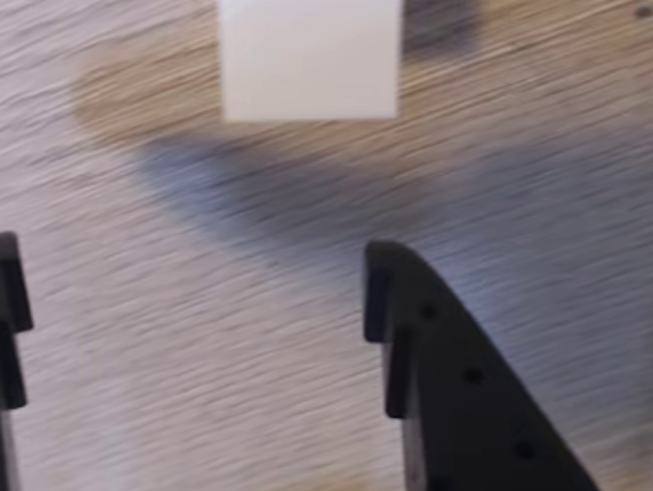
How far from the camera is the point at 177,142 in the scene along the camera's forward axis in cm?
15.1

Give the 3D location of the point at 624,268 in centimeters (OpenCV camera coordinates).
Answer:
(6.5, 0.6, 17.2)

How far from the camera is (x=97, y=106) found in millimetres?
146

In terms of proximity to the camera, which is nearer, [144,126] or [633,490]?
[144,126]

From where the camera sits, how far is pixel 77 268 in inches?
6.30

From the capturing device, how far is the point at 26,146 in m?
0.147

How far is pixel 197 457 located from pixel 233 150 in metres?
0.075

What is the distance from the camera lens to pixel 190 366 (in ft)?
0.567

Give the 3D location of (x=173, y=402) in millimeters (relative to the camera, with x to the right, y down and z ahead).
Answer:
(-33, 35, 177)

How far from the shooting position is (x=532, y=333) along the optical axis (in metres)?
0.178

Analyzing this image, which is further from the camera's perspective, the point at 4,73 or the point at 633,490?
the point at 633,490

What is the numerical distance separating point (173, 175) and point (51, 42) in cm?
3.4

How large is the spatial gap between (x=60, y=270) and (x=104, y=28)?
0.050 m

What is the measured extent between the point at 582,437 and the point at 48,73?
14.8cm

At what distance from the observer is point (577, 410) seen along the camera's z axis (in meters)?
0.189

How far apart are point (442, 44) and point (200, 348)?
79mm

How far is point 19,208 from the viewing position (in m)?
0.152

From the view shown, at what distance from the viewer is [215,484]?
189mm

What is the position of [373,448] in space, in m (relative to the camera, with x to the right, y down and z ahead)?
(0.011, 0.047, 0.187)

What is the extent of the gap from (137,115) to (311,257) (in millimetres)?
44
